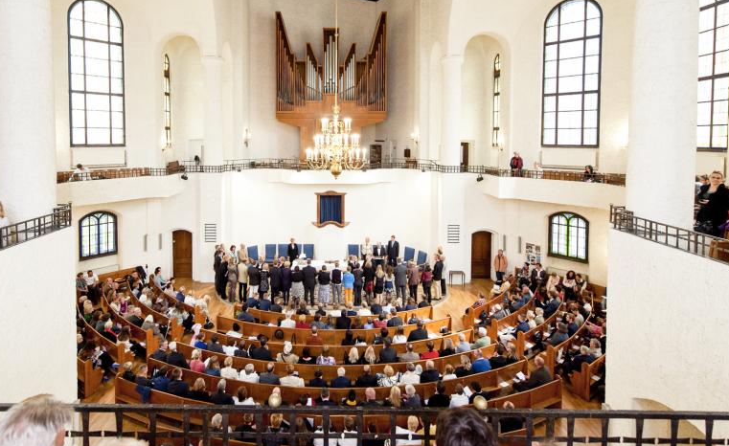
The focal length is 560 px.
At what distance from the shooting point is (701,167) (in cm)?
1354

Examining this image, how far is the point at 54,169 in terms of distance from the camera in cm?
868

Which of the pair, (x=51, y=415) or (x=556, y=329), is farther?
(x=556, y=329)

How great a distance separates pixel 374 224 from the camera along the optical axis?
2160 cm

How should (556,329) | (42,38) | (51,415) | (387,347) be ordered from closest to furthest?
(51,415), (42,38), (387,347), (556,329)

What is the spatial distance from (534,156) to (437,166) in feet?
10.8

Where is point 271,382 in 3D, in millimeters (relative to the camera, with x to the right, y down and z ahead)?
(-1498, 2562, 8989)

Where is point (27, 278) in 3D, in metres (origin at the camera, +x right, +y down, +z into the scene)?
(-4.56, 0.76, 7.39)

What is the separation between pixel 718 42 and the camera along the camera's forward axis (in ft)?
43.5

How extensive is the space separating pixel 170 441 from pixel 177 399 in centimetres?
67

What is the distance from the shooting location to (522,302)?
46.2ft

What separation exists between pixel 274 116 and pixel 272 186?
3254 millimetres

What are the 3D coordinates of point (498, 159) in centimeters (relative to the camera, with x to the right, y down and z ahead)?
(490, -234, 2066)

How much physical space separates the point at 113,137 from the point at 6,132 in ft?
32.6

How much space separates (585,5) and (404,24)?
22.9 ft

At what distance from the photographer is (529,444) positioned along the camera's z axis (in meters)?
3.82

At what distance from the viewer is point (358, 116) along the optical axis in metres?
21.1

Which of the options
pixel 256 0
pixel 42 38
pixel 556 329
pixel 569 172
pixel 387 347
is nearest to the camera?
pixel 42 38

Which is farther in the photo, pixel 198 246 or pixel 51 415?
pixel 198 246

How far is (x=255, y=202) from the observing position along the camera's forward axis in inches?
818

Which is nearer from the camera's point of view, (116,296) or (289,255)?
(116,296)

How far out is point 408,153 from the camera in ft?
71.2

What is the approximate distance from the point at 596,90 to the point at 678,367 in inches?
492
